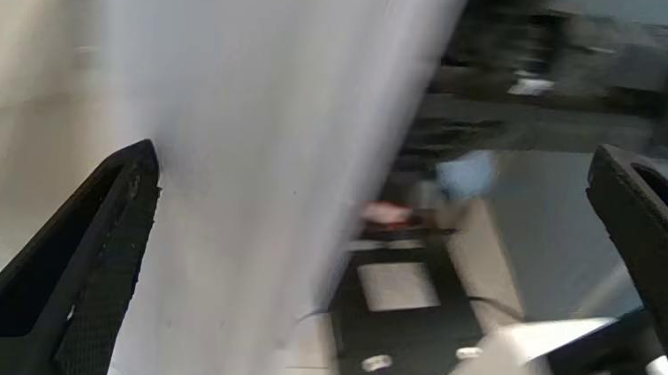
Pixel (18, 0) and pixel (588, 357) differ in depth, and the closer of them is pixel (588, 357).
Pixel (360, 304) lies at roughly 21.0 in from the camera.
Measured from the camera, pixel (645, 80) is 19.2 in away.
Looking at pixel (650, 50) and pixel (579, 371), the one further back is pixel (650, 50).
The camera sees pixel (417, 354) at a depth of 20.1 in.
